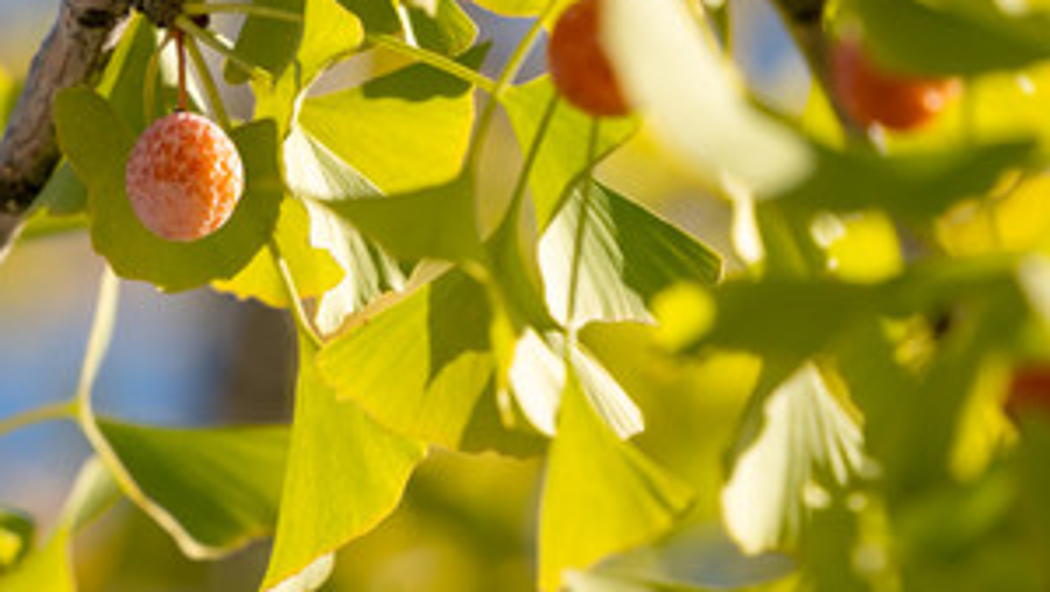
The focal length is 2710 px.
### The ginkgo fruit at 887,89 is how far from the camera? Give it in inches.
approximately 18.9 inches

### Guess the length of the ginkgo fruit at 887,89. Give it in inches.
approximately 0.8 inches

